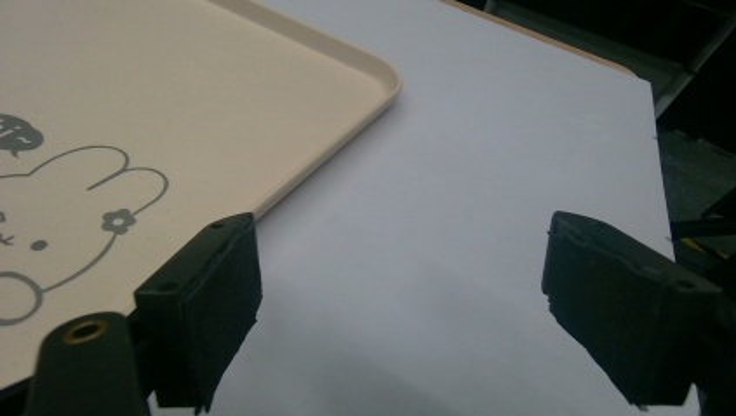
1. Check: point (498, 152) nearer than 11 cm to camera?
no
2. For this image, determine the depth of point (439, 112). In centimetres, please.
25 cm
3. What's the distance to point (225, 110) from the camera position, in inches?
8 in
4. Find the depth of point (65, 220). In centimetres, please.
14 cm
